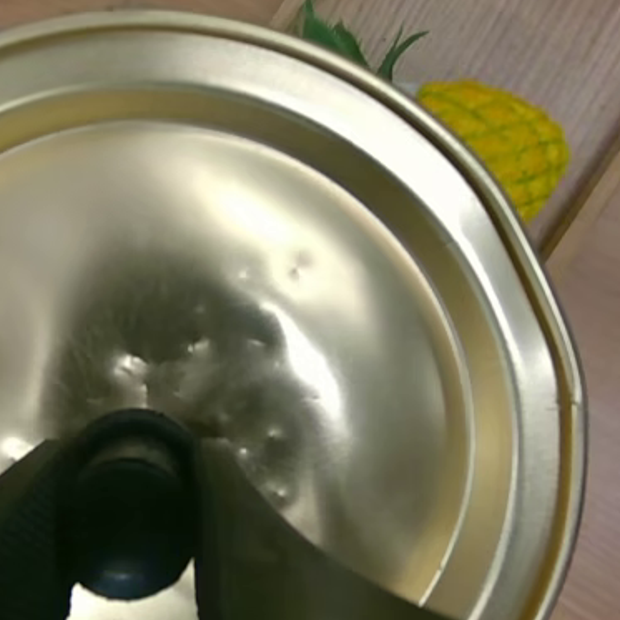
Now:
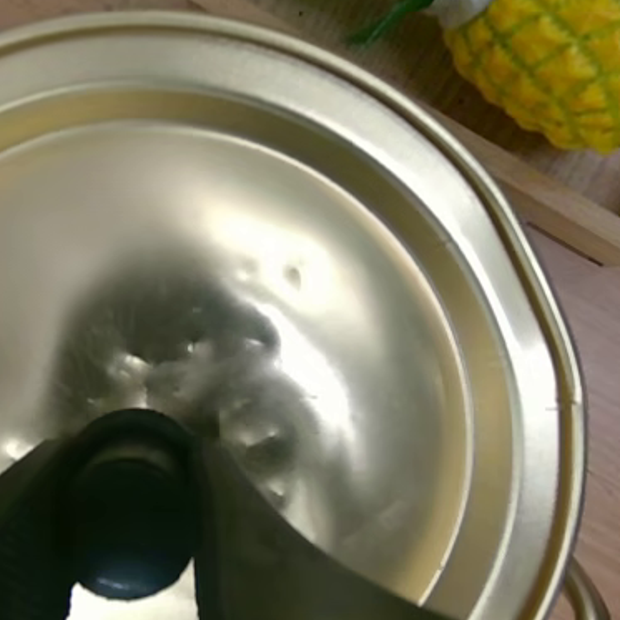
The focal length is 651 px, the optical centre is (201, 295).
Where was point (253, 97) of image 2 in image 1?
moved
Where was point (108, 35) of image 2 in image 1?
moved
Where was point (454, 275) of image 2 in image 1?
moved
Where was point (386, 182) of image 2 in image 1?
moved
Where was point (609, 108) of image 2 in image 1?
hidden
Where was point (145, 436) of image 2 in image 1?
on the gripper
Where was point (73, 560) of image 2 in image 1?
on the gripper
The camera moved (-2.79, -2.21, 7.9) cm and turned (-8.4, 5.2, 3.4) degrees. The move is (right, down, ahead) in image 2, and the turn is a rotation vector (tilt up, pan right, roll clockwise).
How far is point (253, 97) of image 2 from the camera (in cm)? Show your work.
Match in image 1: it moved, so can't triangulate
Depth by eye ≈ 12.2 cm
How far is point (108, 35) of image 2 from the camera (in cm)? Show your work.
Match in image 1: it moved, so can't triangulate
Depth by eye ≈ 12.1 cm
